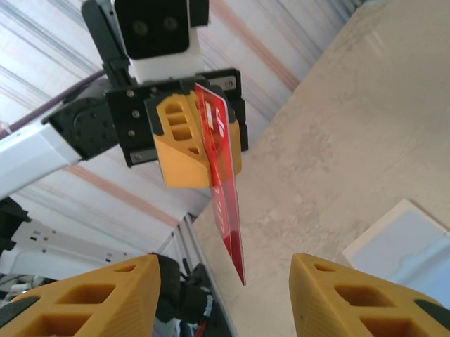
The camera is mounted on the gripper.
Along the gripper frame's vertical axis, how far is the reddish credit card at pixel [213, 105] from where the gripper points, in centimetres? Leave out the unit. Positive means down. -4.3
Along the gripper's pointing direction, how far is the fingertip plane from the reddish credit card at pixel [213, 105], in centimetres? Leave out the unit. 4.7
